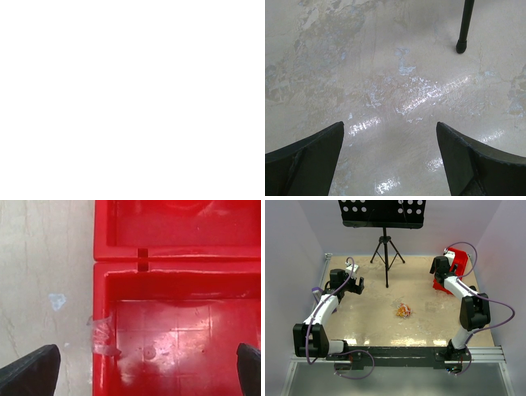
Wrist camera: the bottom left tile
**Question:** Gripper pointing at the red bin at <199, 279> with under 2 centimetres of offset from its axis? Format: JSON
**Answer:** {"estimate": false}

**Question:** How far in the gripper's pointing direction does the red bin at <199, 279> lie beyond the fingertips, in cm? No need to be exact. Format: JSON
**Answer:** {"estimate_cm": 8}

